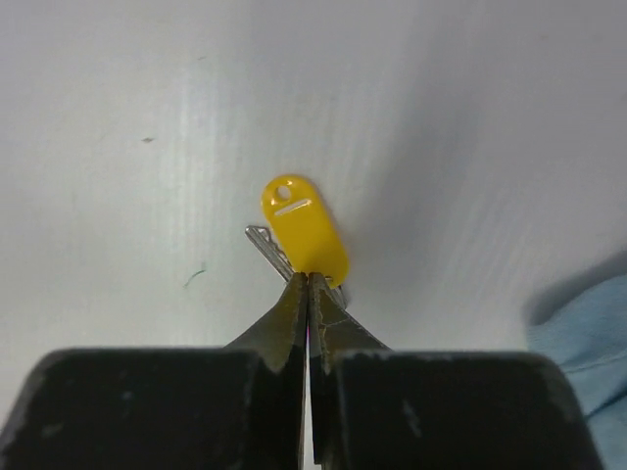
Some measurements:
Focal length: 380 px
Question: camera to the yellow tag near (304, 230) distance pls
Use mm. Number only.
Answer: 147

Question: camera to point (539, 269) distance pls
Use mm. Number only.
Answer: 147

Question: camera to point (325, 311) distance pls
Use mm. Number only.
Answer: 101

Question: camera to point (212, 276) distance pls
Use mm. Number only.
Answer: 164

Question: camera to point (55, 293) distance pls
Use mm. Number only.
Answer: 177

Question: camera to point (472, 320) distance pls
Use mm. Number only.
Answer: 159

